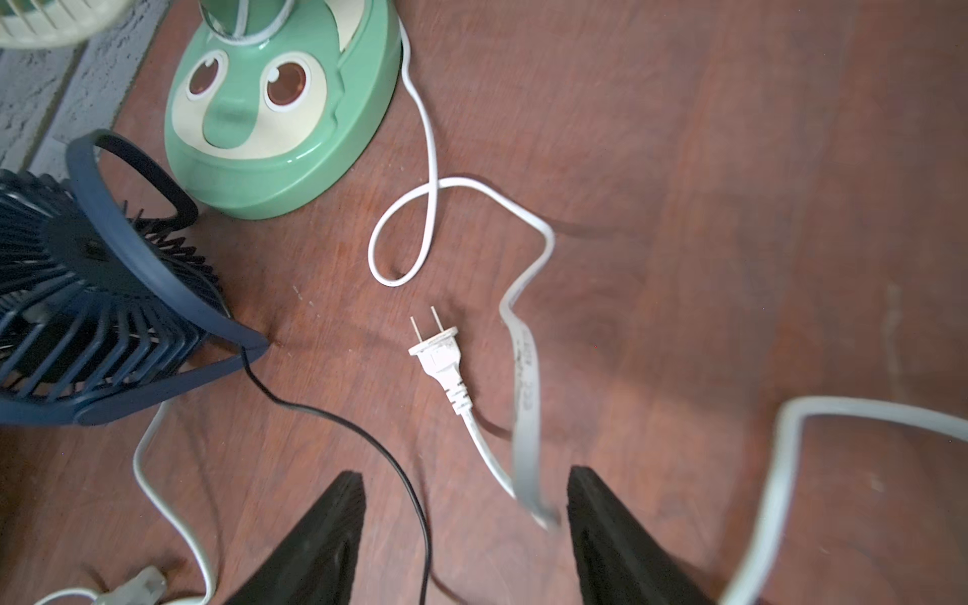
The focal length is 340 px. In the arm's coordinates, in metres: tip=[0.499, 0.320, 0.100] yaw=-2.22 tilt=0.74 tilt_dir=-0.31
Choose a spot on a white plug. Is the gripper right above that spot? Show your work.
White plug: at (438, 351)
Where the gripper would land: (521, 445)
Offset right in the image ≈ -0.045 m
Offset up in the image ≈ 0.044 m
Image right, in the arm's axes = (cos(yaw), sin(yaw)) = (cos(-2.22), sin(-2.22)) = (-0.605, -0.797)
Image up, in the arm's axes = (-sin(yaw), cos(yaw)) = (0.797, -0.605)
Move = offset right × image right + offset up × image up = -0.045 × (-0.605, -0.797) + 0.044 × (0.797, -0.605) = (0.062, 0.009) m
Target = tip + move = (0.499, 0.320) + (0.062, 0.009) = (0.561, 0.329) m
Distance to move = √(0.062² + 0.009²) = 0.063 m
Lined up (within 0.02 m)? 0.063 ≥ 0.02, so no
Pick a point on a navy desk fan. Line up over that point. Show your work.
Navy desk fan: at (112, 305)
Where the gripper would land: (521, 445)
Offset right in the image ≈ -0.205 m
Offset up in the image ≈ 0.064 m
Image right, in the arm's axes = (cos(yaw), sin(yaw)) = (cos(-2.22), sin(-2.22)) = (-0.605, -0.797)
Image up, in the arm's axes = (-sin(yaw), cos(yaw)) = (0.797, -0.605)
Move = offset right × image right + offset up × image up = -0.205 × (-0.605, -0.797) + 0.064 × (0.797, -0.605) = (0.175, 0.125) m
Target = tip + move = (0.499, 0.320) + (0.175, 0.125) = (0.674, 0.445) m
Distance to move = √(0.175² + 0.125²) = 0.215 m
Lined up before the move (within 0.02 m)? 0.215 ≥ 0.02, so no
